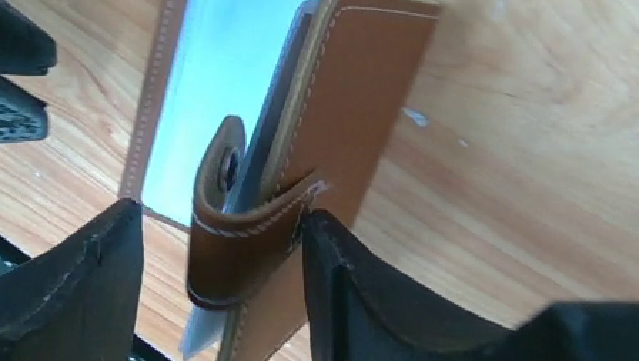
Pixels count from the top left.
Input: Which is nearest the camera out of the point at x=221, y=20 and the point at x=636, y=12?
Output: The point at x=636, y=12 is closer to the camera.
Input: Distance of the point at x=588, y=204 from the lens?
Output: 0.186 metres or so.
Input: Depth estimate for the point at x=9, y=236, please.
Output: Looks like 0.250 metres.
Input: Which is closer to where the photo was taken from, the point at x=324, y=59 or the point at x=635, y=243?
Output: That's the point at x=324, y=59.
Input: Estimate depth: the point at x=121, y=129.
Output: Approximately 0.218 metres.
